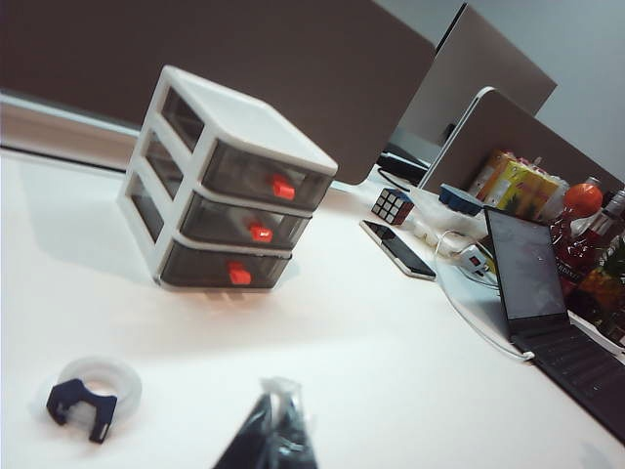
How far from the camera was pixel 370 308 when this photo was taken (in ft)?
1.850

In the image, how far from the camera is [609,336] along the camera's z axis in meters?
0.951

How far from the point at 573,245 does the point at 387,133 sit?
46.4cm

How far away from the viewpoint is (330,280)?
57.7cm

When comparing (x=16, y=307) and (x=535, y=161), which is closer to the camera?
(x=16, y=307)

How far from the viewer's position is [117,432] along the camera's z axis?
0.267 meters

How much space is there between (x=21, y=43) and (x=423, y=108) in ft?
3.214

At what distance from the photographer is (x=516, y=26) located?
173.7 centimetres

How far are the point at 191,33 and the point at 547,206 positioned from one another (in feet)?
2.969

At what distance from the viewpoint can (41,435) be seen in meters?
0.244

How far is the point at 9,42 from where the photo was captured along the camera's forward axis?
52.3cm

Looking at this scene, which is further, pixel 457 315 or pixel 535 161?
pixel 535 161

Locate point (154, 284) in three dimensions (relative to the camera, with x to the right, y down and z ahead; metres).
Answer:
(-0.150, 0.044, 0.403)

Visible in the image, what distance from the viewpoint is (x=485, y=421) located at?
0.468 m

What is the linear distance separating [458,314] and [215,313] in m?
0.422

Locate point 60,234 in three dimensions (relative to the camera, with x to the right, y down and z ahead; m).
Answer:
(-0.234, -0.001, 0.400)

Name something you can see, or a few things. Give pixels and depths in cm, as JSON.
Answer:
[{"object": "table", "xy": [391, 371], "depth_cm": 46.2}]

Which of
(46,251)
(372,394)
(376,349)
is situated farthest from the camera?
(376,349)
